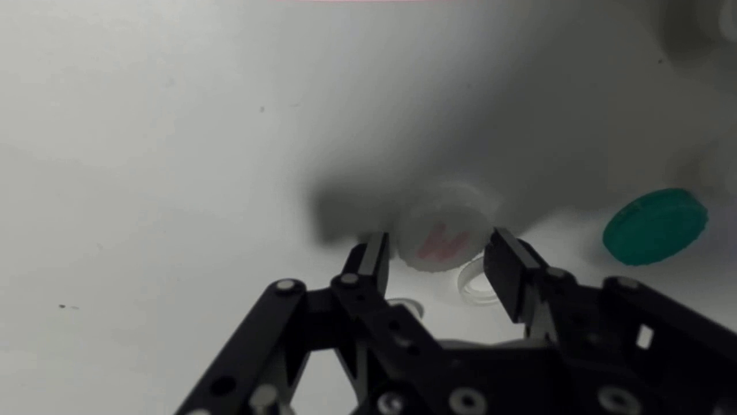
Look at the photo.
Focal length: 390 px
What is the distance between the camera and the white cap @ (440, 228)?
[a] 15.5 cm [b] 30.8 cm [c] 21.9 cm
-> a
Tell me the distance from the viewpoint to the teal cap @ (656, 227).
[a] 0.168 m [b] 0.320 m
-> a
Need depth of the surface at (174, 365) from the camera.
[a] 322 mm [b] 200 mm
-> b
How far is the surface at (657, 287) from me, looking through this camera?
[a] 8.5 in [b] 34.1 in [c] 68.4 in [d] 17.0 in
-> a
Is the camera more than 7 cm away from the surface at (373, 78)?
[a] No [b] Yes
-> b
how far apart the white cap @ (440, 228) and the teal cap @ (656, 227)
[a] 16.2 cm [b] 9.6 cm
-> b
